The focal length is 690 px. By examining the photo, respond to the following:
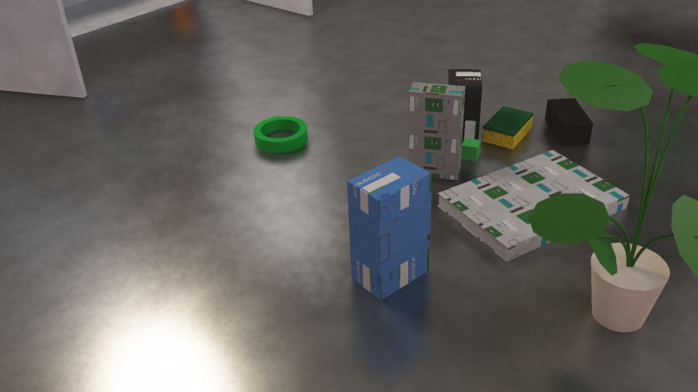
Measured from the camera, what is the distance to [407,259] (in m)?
0.950

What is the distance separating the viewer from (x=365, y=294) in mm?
963

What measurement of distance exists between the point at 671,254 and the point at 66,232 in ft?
3.055

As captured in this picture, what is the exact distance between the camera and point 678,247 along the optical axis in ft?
2.585

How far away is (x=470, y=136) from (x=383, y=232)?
46.6cm

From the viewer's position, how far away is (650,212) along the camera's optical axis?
43.14 inches

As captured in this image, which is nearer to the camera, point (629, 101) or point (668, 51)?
point (629, 101)

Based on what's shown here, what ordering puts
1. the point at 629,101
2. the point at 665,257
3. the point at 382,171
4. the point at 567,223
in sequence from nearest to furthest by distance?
the point at 629,101 < the point at 567,223 < the point at 382,171 < the point at 665,257

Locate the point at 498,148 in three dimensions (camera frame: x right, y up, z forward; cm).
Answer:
(27.6, 8.7, 127.8)

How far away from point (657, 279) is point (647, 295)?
0.025 m

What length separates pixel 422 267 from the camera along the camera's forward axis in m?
0.984

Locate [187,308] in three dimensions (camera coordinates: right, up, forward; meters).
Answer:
(-0.223, -0.155, 0.953)

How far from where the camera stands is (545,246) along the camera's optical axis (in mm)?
1034

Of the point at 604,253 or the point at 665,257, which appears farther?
the point at 665,257

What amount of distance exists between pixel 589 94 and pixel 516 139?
0.601 meters

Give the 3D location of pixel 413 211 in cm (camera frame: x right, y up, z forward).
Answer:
(8.5, -2.0, 91.2)

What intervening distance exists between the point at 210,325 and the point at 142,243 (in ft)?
0.753

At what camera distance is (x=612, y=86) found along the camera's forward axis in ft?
2.253

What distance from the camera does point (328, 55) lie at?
1.676m

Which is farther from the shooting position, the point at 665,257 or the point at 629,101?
the point at 665,257

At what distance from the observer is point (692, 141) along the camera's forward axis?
1.275 m

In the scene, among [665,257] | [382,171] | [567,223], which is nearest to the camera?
[567,223]

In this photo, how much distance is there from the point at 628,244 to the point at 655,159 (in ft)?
0.366
